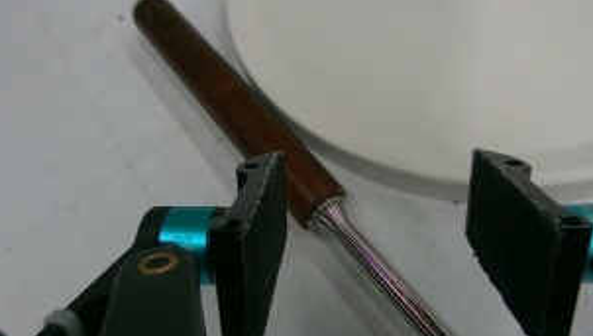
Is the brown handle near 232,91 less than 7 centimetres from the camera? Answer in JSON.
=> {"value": false}
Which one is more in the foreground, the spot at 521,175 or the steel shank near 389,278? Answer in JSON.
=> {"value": "spot at 521,175"}
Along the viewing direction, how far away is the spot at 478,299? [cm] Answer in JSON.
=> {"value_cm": 11.5}
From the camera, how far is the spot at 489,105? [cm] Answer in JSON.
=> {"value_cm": 12.9}
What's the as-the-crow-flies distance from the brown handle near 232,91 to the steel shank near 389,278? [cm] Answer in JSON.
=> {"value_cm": 8.1}
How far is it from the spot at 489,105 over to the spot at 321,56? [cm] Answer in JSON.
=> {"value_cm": 6.1}
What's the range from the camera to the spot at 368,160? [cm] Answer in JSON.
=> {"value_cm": 13.1}
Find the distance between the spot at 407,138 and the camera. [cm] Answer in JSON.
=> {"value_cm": 13.0}
